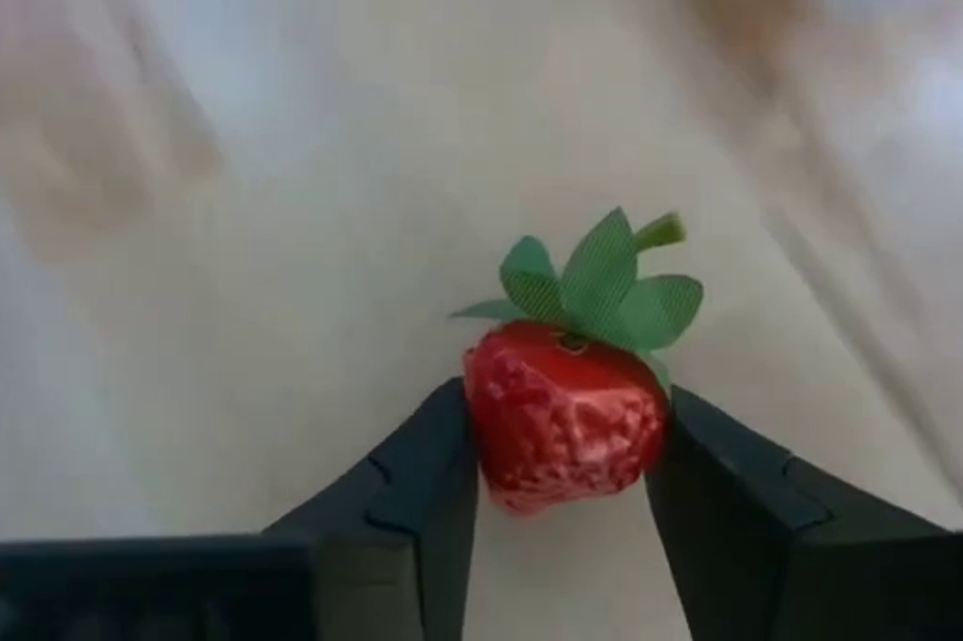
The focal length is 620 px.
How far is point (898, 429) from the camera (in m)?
0.12
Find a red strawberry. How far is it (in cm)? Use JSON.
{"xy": [567, 397], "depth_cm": 8.6}
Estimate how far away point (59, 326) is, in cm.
11.9
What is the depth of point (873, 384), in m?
0.12
